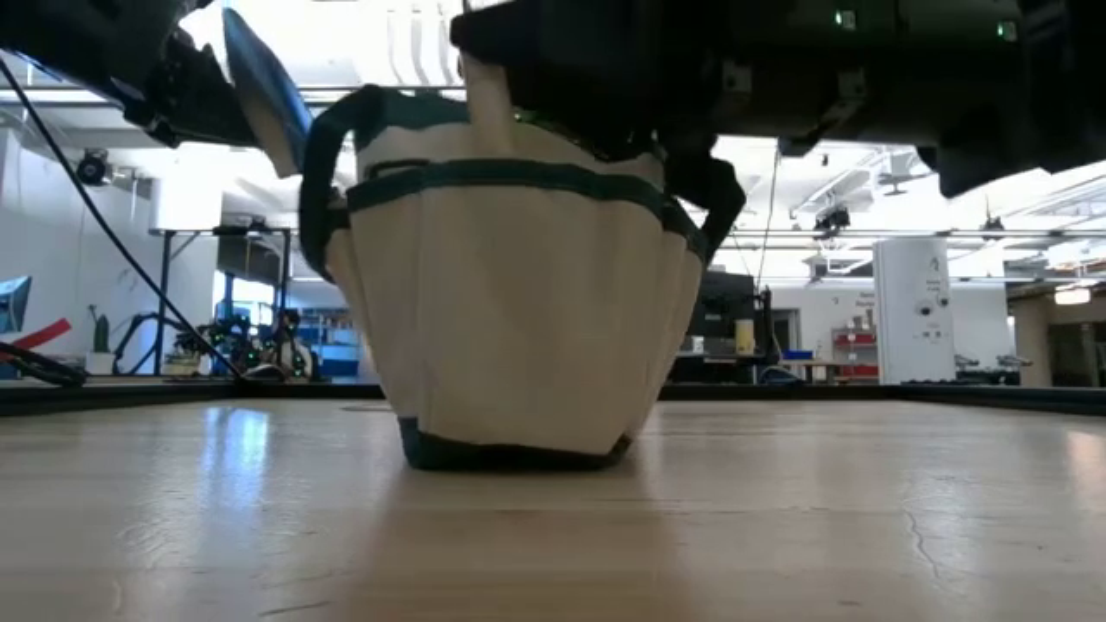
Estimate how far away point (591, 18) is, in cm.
20.2
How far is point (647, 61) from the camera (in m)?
0.18
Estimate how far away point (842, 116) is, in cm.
20.8
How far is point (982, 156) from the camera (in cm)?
21.3
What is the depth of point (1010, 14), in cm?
20.0
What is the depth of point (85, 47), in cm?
33.4
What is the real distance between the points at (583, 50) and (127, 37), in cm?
25.4
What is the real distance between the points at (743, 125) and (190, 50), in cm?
34.0
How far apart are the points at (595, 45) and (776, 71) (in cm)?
6.5
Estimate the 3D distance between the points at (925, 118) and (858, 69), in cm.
3.8
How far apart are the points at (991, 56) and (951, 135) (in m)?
0.03
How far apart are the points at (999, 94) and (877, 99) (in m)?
0.04
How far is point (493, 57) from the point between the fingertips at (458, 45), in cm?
2.0
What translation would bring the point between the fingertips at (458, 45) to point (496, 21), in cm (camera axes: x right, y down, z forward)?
1.6, -0.3, -1.3
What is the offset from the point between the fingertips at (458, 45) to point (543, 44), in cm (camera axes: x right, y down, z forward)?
3.3, 0.9, -2.0
